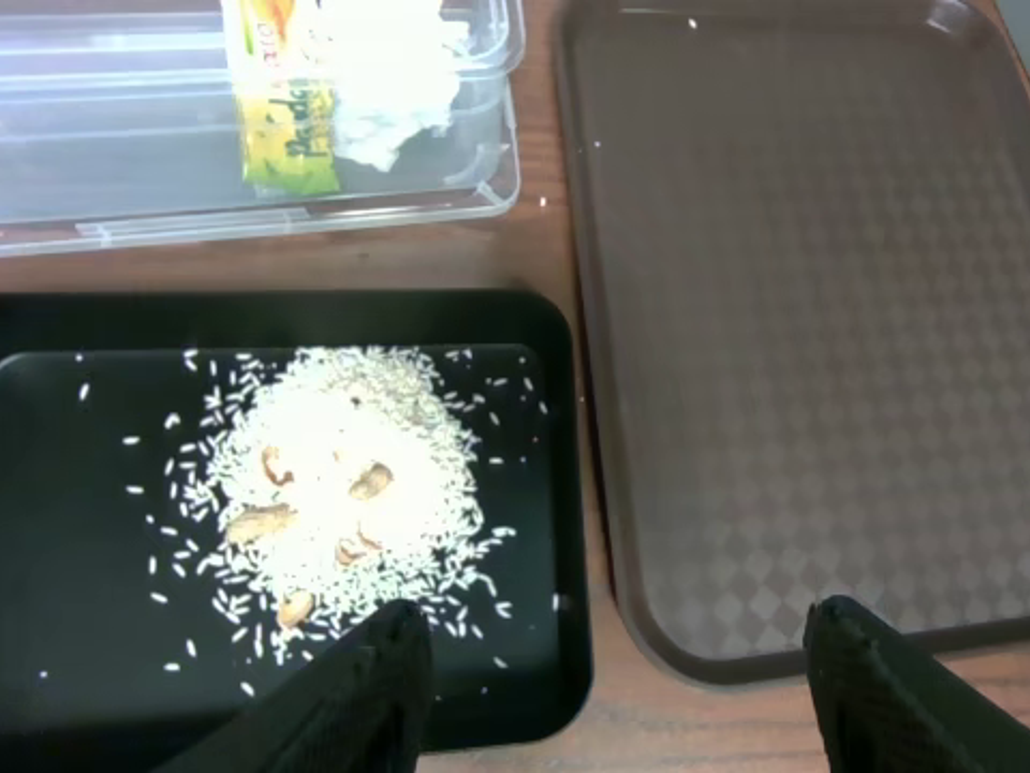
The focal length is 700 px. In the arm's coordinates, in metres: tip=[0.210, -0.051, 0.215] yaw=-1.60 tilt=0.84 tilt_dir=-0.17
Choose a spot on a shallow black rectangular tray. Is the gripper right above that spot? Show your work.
Shallow black rectangular tray: pixel (54, 696)
Where the gripper would land: (530, 651)
Offset right in the picture: about -0.185 m
Offset up in the picture: about -0.019 m
Picture right, in the arm's axes = (cos(yaw), sin(yaw)) = (cos(-1.60), sin(-1.60)) = (-0.029, -1.000)
Picture up, in the arm's axes = (-sin(yaw), cos(yaw)) = (1.000, -0.029)
Move = offset right * picture right + offset up * picture up = -0.185 * (-0.029, -1.000) + (-0.019) * (1.000, -0.029) = (-0.014, 0.186) m
Goal = tip + move = (0.210, -0.051) + (-0.014, 0.186) = (0.196, 0.135) m
Distance to move = sqrt((-0.014)^2 + 0.186^2) = 0.187 m
Lined up (within 0.02 m)? 0.187 >= 0.02, so no
